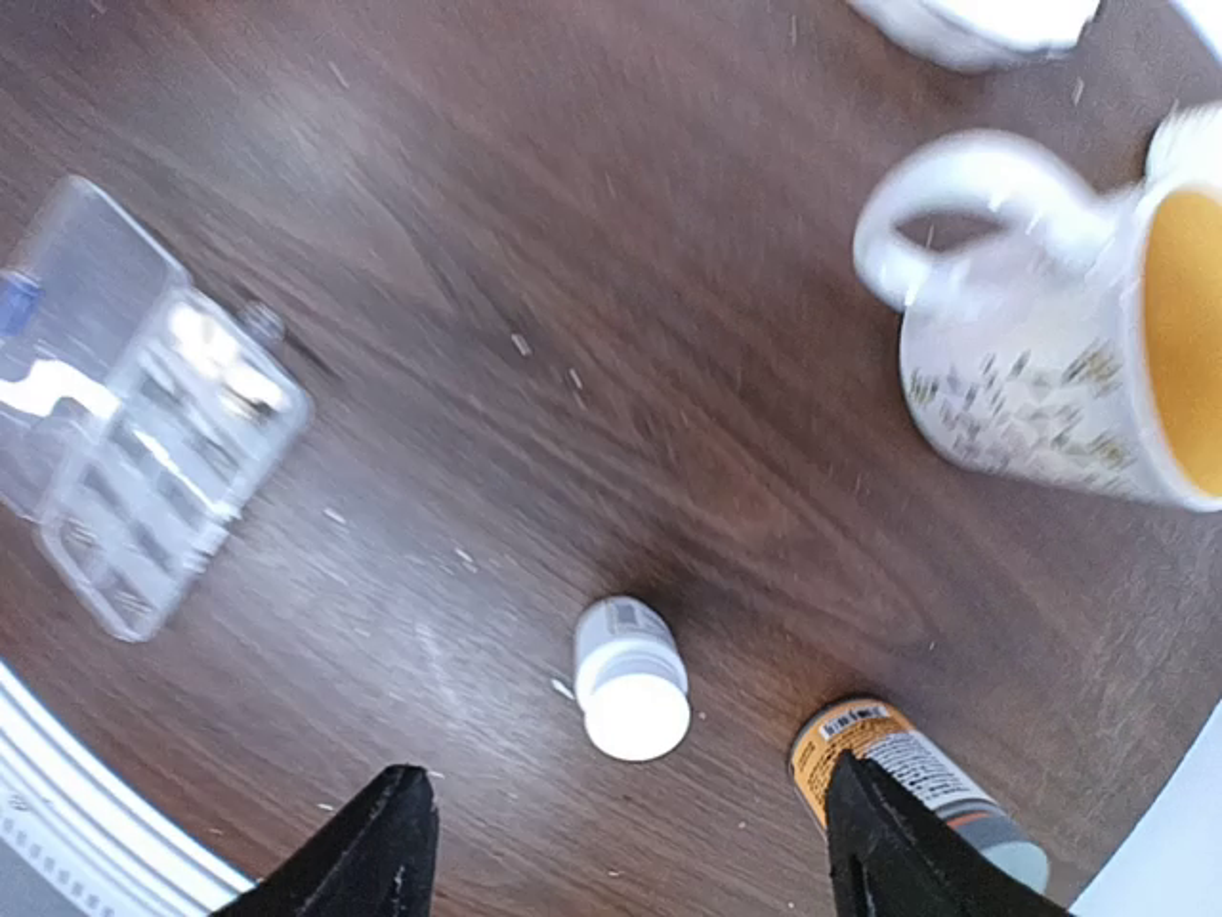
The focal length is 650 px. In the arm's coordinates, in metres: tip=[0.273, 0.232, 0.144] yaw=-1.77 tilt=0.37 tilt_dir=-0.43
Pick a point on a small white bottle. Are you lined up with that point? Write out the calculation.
Small white bottle: pixel (631, 682)
Spot straight below the gripper: (594, 590)
Error right in the image: about 0.006 m
Error up in the image: about -0.012 m
Image right, in the arm's axes = (cos(yaw), sin(yaw)) = (cos(-1.77), sin(-1.77)) = (-0.198, -0.980)
Image up, in the arm's axes = (-sin(yaw), cos(yaw)) = (0.980, -0.198)
Move = error right * image right + error up * image up = 0.006 * (-0.198, -0.980) + (-0.012) * (0.980, -0.198) = (-0.013, -0.004) m
Goal = tip + move = (0.273, 0.232) + (-0.013, -0.004) = (0.260, 0.228) m
Distance to move = sqrt((-0.013)^2 + (-0.004)^2) = 0.014 m
Lined up (within 0.02 m)? 0.014 < 0.02, so yes
